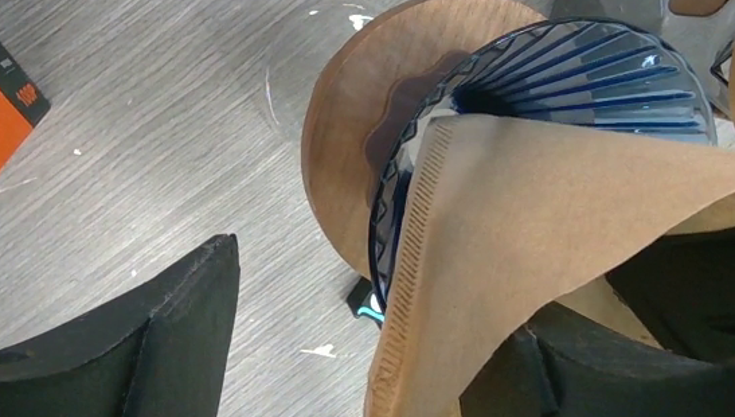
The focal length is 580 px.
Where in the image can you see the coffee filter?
[585,201]

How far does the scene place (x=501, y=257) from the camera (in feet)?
0.36

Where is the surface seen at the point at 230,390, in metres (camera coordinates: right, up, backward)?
(-0.086, -0.113, -0.364)

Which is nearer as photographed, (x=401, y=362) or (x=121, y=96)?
(x=401, y=362)

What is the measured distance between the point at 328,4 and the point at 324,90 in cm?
15.1

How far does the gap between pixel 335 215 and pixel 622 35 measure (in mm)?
93

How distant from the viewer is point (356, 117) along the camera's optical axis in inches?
6.61

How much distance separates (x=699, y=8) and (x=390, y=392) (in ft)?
0.77

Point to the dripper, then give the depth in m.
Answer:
(573, 73), 0.136 m

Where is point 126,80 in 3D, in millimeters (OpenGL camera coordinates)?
(-119, 64, -280)

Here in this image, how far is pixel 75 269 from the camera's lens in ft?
1.00

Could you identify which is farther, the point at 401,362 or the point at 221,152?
the point at 221,152

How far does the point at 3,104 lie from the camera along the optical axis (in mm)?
219

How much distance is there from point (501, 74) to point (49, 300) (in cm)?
27.8

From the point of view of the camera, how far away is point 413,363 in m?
0.11

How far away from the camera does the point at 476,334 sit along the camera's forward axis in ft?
0.35

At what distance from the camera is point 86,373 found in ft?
0.21

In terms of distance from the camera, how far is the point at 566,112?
0.14 metres

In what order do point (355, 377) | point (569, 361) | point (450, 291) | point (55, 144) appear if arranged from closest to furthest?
1. point (569, 361)
2. point (450, 291)
3. point (55, 144)
4. point (355, 377)
